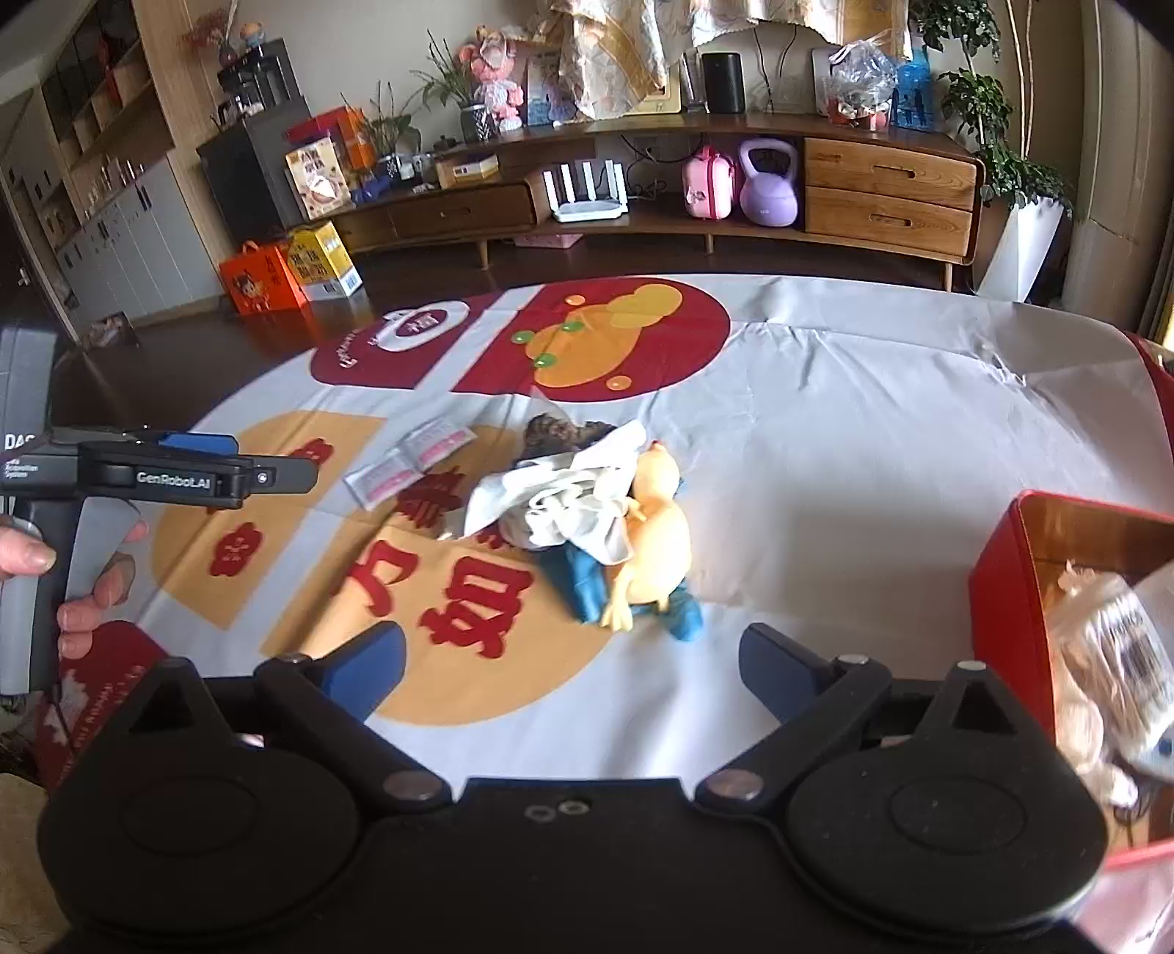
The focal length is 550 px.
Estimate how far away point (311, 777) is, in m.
0.053
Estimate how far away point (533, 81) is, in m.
1.486
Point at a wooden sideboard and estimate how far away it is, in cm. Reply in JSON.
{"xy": [734, 191], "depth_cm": 138.9}
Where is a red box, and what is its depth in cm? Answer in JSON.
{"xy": [1006, 588], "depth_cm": 19.7}
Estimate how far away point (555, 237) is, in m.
1.805
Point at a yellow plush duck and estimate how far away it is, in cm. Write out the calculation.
Location: (654, 536)
Opposite edges: (627, 534), (691, 552)
Apparent size = √((691 - 627)² + (552 - 534)²) = 66 px
Actual size ≈ 3.4 cm
Distance = focal length · actual size / apparent size = 550 · 3.4 / 66 = 28.3 cm
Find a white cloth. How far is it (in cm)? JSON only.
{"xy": [566, 492], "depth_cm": 27.9}
